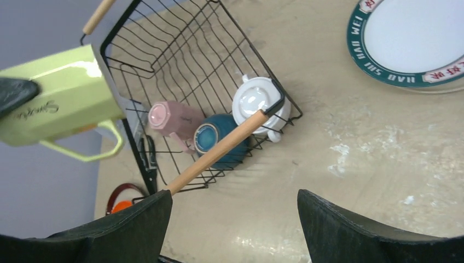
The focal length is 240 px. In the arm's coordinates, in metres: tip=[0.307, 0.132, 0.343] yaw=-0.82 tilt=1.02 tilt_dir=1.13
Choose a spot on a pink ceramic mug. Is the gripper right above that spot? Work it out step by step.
Pink ceramic mug: at (176, 119)
Where the gripper would land: (329, 180)
Offset right in the picture ≈ -0.265 m
Offset up in the picture ≈ 0.125 m
Picture right, in the arm's axes = (cos(yaw), sin(yaw)) = (cos(-0.82), sin(-0.82)) = (0.682, -0.731)
Picture up, in the arm's axes = (-sin(yaw), cos(yaw)) = (0.731, 0.682)
Move = offset right × picture right + offset up × picture up = -0.265 × (0.682, -0.731) + 0.125 × (0.731, 0.682) = (-0.089, 0.279) m
New position = tip + move = (0.307, 0.132) + (-0.089, 0.279) = (0.218, 0.411) m
Distance to move = √((-0.089)² + 0.279²) = 0.293 m
Lined up (within 0.02 m)? 0.293 ≥ 0.02, so no
